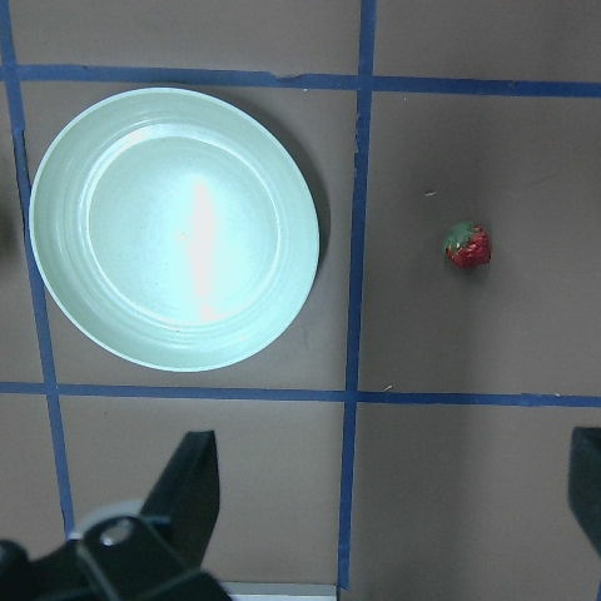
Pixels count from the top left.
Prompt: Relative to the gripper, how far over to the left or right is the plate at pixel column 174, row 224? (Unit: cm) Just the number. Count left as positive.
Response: +14.4

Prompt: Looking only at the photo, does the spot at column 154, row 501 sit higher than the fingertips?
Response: Nope.

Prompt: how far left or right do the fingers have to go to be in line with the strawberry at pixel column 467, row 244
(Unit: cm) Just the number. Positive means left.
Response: -6.4

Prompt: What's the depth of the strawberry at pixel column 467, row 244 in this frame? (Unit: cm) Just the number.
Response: 41.0

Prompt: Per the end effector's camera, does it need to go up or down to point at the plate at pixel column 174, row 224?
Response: up

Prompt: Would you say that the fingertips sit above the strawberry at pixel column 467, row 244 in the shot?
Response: Nope.

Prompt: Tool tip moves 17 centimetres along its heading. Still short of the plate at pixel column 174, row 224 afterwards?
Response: Yep.

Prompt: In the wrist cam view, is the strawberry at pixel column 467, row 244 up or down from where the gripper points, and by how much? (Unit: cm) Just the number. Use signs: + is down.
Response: -2.4

